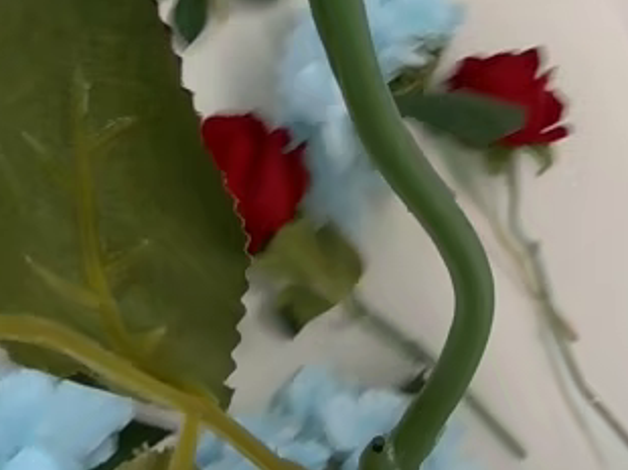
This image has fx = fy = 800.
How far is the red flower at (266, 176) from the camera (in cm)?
42.7
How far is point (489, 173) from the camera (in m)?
0.575
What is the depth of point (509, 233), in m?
0.575
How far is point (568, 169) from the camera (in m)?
0.617
